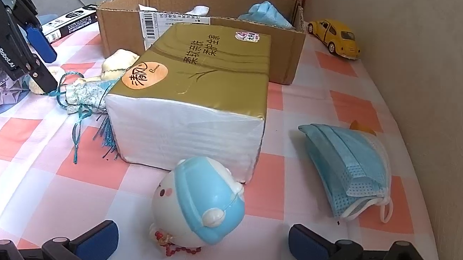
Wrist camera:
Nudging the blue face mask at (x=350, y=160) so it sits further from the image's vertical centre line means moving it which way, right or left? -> Right.
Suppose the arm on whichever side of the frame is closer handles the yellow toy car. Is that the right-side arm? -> Yes.
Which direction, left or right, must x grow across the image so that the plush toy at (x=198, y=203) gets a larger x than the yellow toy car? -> Left.
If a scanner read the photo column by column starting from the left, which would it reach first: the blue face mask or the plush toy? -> The plush toy.
